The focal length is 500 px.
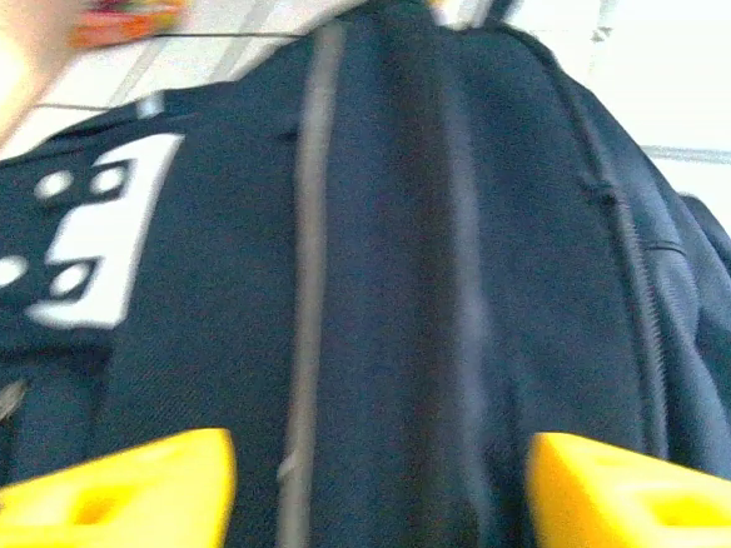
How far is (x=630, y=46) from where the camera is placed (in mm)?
322

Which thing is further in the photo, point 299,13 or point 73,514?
point 299,13

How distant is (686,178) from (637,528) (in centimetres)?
26.5

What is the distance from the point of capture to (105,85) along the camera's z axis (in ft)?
1.556

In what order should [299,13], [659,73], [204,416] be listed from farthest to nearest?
[299,13] → [659,73] → [204,416]

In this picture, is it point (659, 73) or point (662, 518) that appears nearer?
point (662, 518)

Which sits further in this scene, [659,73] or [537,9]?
[537,9]

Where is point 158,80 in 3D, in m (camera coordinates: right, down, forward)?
(-0.189, -0.177, 0.453)

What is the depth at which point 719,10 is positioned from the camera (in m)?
0.316

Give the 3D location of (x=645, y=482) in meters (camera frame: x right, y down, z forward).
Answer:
(0.041, 0.030, 0.071)

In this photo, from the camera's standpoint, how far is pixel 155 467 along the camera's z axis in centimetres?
7.6

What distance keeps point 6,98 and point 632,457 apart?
0.611 metres

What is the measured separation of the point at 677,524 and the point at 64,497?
0.088m

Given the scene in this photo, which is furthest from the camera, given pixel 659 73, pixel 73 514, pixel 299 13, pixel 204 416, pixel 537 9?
pixel 299 13

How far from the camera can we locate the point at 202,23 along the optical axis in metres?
0.481

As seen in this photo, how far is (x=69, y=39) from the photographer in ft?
1.763

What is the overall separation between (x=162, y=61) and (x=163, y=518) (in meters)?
0.493

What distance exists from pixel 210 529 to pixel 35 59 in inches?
23.36

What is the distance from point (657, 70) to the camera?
1.005ft

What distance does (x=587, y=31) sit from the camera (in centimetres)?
33.9

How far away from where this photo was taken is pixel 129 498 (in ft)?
0.232

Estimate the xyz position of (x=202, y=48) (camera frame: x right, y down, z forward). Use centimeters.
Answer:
(-15.1, -21.0, 46.0)

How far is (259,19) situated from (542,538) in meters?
0.483
